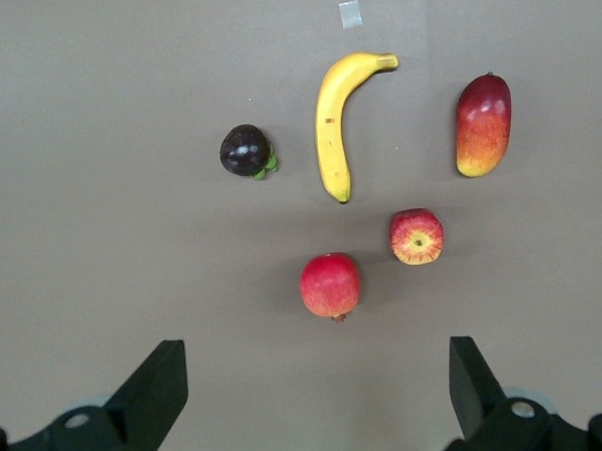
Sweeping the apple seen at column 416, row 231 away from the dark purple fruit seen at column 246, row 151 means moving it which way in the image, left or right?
right

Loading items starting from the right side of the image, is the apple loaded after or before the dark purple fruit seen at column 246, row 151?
before

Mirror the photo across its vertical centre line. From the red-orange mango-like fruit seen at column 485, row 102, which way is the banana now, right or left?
right

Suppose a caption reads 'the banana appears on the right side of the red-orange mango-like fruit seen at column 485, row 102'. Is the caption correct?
no

